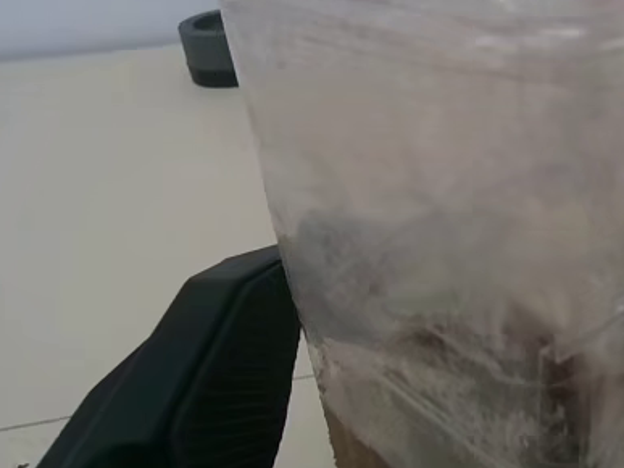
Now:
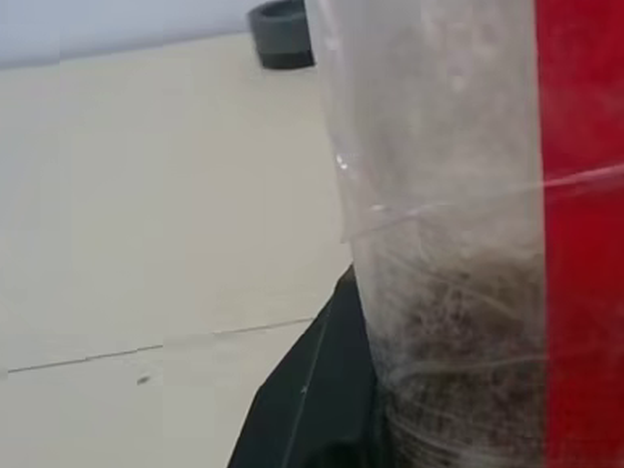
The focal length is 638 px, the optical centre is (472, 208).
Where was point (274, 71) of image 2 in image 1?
[206, 89]
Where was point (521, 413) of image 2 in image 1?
moved
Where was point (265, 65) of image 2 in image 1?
[196, 81]
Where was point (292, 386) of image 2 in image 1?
on the gripper
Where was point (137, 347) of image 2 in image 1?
[20, 421]
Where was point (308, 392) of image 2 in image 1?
on the gripper
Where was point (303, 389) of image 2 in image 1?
on the gripper
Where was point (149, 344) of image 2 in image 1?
[35, 417]
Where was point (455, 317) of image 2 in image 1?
moved
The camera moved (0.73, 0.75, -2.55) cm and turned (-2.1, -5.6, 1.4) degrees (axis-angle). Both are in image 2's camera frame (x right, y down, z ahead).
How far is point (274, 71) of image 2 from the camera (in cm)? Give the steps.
In image 1: (206, 89)
Lens distortion: small
With the camera's turn undone = (206, 89) rotated by (2.1, 5.6, -1.4) degrees = (272, 75)
Disparity in y = 75 - 71 = 4 px, too small to triangulate
Estimated depth ≈ 40.6 cm
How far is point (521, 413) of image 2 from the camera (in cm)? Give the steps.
In image 1: it moved, so can't triangulate
Estimated depth ≈ 5.9 cm
